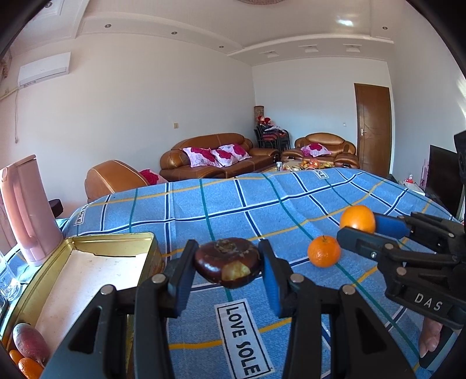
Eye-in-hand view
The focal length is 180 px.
<question>Would nudging the camera rightward bring the gold tray at column 107, row 245 closer to the middle of the view? Format: JSON</question>
<answer>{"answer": "no"}</answer>
<question>Should a rope on the gold tray at column 107, row 245 be pulled leftwards to centre it in the frame? Format: JSON</question>
<answer>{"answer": "no"}</answer>
